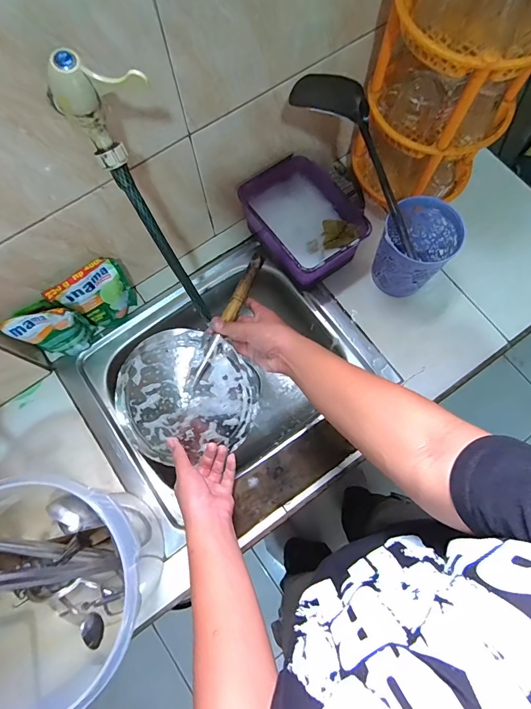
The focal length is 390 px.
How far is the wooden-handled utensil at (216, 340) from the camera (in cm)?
64.8
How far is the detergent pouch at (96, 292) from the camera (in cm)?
67.9
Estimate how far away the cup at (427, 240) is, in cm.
68.6
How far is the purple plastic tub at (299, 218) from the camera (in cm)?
72.4
